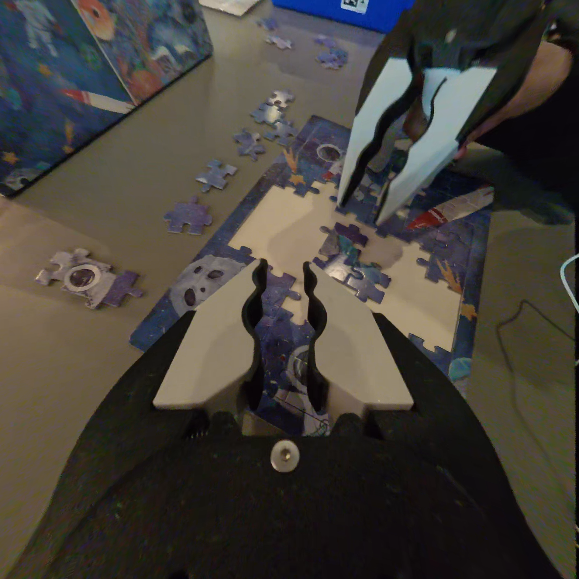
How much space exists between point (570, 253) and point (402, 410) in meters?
0.30

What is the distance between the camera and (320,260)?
0.20 m

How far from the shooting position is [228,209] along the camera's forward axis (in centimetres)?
21.4

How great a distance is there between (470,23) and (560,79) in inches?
4.30

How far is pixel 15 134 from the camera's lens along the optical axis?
0.612ft

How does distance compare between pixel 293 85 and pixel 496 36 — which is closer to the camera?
pixel 496 36

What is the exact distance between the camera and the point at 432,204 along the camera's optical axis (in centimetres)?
24.2

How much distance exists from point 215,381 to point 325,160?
0.25 metres

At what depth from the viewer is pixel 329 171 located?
0.25 metres

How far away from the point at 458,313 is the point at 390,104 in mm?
162

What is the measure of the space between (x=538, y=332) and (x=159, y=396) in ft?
0.86

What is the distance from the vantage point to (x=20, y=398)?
139 millimetres

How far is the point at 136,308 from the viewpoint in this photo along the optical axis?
169mm

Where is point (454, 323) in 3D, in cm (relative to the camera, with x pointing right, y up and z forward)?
(12.7, -2.5, 18.9)

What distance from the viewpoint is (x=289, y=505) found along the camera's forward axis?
4.4cm

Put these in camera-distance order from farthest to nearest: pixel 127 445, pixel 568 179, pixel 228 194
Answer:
pixel 568 179, pixel 228 194, pixel 127 445

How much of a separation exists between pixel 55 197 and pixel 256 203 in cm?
16.3

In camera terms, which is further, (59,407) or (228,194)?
(228,194)

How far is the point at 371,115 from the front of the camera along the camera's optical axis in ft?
0.58

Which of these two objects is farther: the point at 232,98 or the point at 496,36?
the point at 232,98

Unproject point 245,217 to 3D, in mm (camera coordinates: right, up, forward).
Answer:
(-38, 63, 212)

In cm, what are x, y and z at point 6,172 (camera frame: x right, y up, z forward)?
(-21.7, 9.0, 18.7)

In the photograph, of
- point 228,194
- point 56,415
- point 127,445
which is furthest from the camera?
point 228,194
